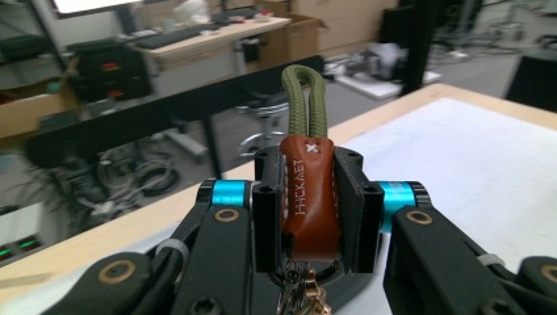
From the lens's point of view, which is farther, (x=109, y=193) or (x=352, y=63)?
(x=352, y=63)

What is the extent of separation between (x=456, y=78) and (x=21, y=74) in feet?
11.907

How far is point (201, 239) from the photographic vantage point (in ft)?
0.198

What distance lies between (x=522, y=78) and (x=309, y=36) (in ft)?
4.736

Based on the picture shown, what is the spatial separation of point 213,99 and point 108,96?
2660mm

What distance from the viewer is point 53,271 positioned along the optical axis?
0.345m

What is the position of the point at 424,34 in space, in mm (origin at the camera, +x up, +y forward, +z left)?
(551, 1269, -655)

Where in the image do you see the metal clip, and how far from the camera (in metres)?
(310,288), 0.086 metres

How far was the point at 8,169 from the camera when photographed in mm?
1748

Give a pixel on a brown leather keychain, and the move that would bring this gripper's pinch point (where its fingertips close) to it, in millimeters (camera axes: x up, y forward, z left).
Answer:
(309, 197), offset (-5, -27, 0)

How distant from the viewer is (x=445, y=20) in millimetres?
3219

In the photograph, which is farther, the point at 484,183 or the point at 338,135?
the point at 338,135

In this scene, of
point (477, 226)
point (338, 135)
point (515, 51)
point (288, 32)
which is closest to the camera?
point (477, 226)

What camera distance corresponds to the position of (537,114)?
1.865 ft

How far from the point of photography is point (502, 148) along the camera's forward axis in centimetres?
45.5

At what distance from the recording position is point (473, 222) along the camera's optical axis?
0.339 m

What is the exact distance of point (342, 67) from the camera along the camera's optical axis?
2.785 metres

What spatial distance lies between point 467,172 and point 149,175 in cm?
155.5

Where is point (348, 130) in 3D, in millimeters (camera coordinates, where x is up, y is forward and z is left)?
(54, 570, -140)
